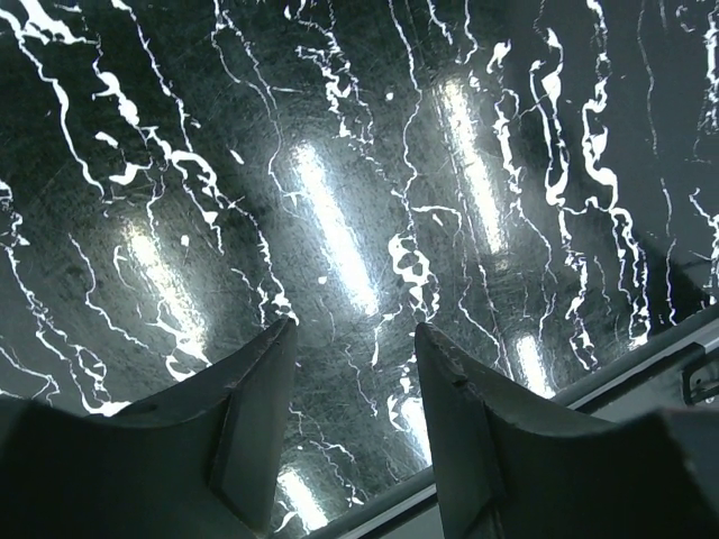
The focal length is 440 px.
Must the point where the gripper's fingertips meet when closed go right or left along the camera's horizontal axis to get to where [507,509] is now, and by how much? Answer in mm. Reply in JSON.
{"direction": "right", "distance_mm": 24}

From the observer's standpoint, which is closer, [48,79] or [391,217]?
[48,79]

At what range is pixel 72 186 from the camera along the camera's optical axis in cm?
23.9

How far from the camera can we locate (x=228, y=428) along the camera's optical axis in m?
0.08

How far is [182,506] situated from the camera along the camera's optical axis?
0.06 metres

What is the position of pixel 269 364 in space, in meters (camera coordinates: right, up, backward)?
(-0.023, -0.022, -0.107)

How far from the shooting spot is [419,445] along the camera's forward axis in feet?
1.19

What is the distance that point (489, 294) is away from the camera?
1.116 ft

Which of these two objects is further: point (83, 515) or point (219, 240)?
point (219, 240)

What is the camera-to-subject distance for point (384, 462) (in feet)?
1.17

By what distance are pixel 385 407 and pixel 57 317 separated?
230 mm

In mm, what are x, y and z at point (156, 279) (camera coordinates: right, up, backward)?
(-125, -3, -266)

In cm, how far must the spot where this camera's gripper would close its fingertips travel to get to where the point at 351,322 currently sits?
16.4

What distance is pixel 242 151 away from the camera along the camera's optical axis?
25.9cm

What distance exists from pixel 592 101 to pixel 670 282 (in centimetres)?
19.0

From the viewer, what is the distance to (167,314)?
0.898ft

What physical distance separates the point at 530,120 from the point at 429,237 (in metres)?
0.11

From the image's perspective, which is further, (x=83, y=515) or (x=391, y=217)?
(x=391, y=217)

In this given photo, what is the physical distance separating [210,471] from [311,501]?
1.040ft

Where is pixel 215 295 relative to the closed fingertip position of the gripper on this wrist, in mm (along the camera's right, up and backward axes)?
(-91, 5, -130)

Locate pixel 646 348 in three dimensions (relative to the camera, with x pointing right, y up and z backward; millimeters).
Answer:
(272, -71, -413)

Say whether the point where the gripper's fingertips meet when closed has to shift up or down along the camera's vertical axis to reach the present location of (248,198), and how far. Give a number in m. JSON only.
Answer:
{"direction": "up", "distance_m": 0.066}

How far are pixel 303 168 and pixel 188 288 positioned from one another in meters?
0.10

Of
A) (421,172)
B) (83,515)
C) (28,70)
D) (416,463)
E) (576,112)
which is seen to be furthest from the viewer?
(416,463)

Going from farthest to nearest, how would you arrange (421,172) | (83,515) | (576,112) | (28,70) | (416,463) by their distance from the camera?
(416,463) > (576,112) > (421,172) > (28,70) > (83,515)

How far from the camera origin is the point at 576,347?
38.4cm

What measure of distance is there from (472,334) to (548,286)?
7.5 centimetres
